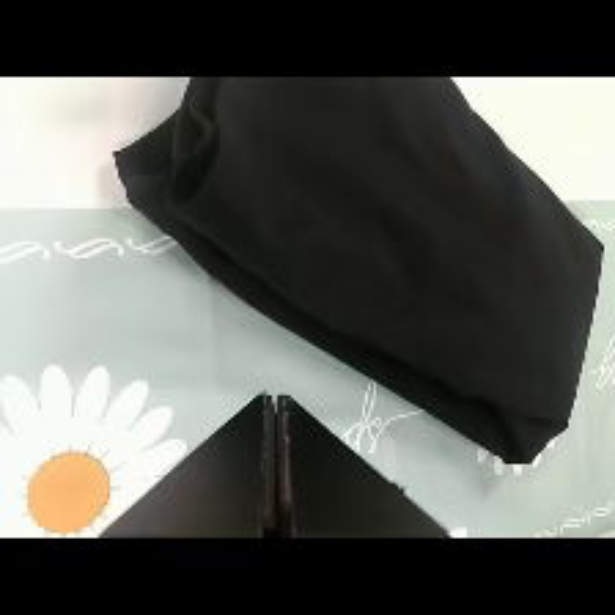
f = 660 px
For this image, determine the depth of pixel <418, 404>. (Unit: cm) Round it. Approx. 42 centimetres
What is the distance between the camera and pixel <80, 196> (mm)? Approx. 311 millimetres
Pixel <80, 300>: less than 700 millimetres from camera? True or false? True
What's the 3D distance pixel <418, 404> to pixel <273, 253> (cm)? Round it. Approx. 14 centimetres
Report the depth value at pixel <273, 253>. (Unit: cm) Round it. Approx. 36 centimetres
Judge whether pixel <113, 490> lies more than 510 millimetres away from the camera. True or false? False
